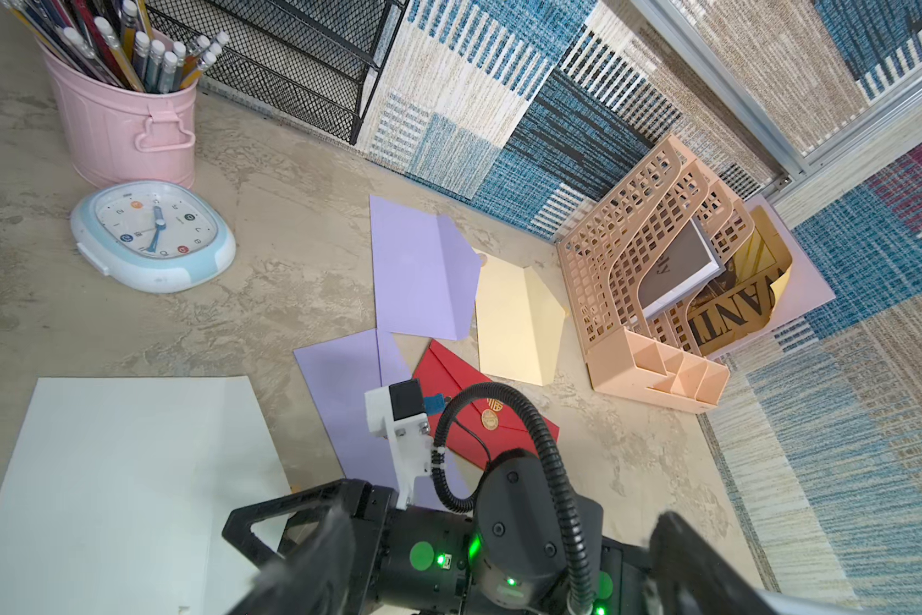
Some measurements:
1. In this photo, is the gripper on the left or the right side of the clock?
Right.
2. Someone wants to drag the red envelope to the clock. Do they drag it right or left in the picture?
Left.
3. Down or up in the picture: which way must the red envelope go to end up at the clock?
Up.
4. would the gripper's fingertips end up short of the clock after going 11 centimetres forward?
Yes.
